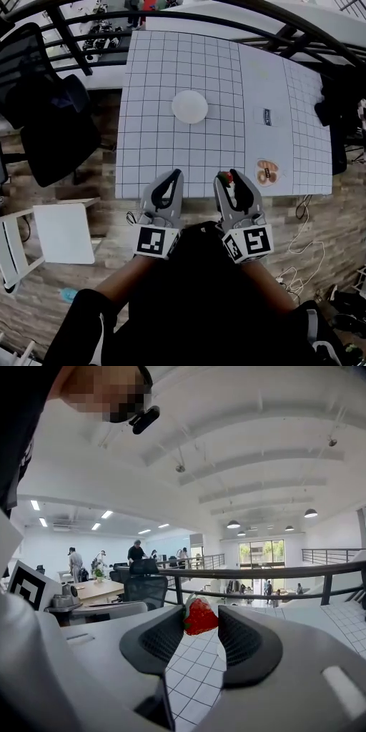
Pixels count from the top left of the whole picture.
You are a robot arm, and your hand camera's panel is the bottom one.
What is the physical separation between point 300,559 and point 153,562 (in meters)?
7.172

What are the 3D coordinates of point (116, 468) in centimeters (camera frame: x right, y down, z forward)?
(-155.8, -177.2, 195.8)

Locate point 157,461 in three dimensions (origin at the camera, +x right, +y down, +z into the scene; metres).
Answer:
(-0.739, -2.261, 2.406)

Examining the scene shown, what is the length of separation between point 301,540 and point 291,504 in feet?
7.300

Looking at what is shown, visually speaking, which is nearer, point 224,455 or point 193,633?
point 193,633

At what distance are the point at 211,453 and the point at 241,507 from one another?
3.258m

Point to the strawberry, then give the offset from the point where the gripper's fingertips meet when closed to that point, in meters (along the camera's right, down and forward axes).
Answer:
(201, 617), offset (0.004, 0.009, -0.016)

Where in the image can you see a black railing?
(286,573)

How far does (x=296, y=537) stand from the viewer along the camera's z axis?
393.9 centimetres

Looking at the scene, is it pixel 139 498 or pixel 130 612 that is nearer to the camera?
pixel 130 612

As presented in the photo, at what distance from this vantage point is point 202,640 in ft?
1.373

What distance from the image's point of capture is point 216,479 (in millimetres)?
3291

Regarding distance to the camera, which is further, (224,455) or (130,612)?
(224,455)

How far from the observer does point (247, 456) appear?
6.948 ft

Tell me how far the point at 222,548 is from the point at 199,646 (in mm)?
6472

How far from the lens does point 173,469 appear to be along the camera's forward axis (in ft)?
9.179

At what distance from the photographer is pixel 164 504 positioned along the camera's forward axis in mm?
3204

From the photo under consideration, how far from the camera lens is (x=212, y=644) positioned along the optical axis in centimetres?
38.2

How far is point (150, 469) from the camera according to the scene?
8.627ft
